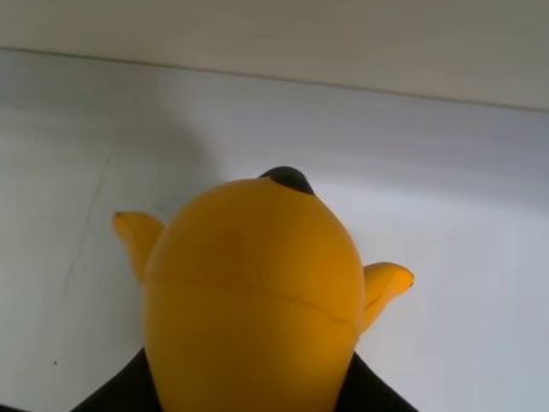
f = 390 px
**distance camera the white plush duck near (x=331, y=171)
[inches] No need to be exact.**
I can't answer that: there isn't a white plush duck in the photo.

**Judging by depth only, is pixel (x=174, y=384) nearer to the viewer than pixel (x=378, y=98)?**
yes

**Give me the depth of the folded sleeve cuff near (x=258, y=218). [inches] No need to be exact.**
I don't see a folded sleeve cuff.

**Could you estimate how far pixel (x=415, y=280) is from the camera in inches? No need to be exact.**
7 inches

**Tell me the depth offset from the yellow plush toy near (x=250, y=296) to pixel (x=471, y=140). [inches] No need to be exact.**
6 inches

